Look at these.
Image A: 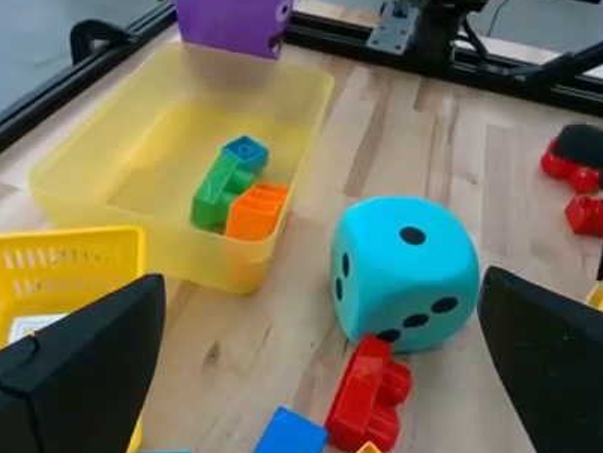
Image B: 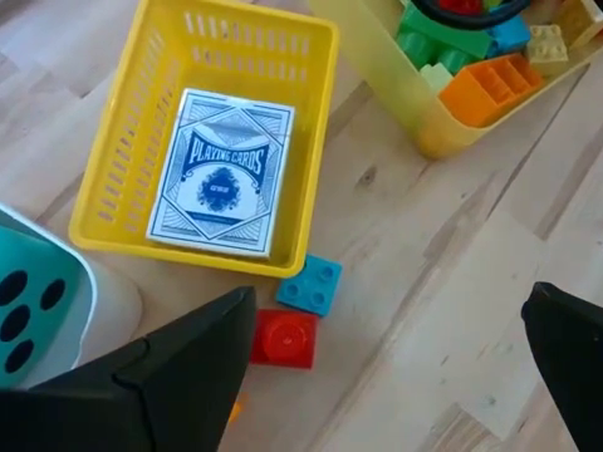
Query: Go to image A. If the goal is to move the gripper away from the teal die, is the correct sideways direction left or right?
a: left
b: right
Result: a
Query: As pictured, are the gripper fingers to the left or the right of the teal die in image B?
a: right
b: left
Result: a
